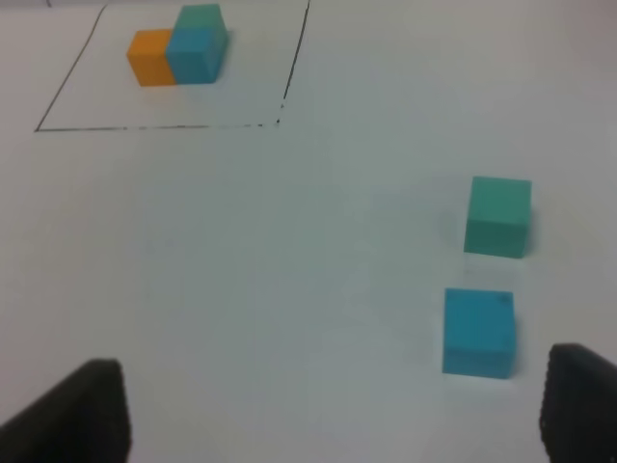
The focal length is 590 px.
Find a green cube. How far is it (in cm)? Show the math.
Location: (498, 217)
Opposite edges: (494, 256), (504, 178)
Size in the image = √((504 - 494)² + (256 - 178)²) = 79 px
Real size ≈ 5.5 cm
Depth = focal length · real size / size in the image = 590 · 5.5 / 79 = 41.1 cm
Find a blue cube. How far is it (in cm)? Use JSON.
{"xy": [479, 331], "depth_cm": 34.9}
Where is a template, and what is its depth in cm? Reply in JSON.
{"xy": [180, 46], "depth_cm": 55.9}
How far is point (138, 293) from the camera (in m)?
0.44
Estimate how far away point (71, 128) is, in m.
0.57
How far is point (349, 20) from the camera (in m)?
0.62
